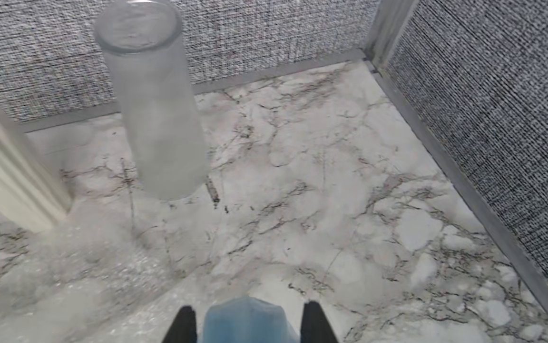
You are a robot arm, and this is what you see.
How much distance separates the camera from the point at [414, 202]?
around 42.5 centimeters
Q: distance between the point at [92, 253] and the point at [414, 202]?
around 38.8 centimeters
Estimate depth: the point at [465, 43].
around 45.0 centimeters
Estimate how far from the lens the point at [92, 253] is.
around 34.1 centimeters
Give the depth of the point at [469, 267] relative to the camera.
around 39.0 centimeters
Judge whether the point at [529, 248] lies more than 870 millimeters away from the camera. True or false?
false
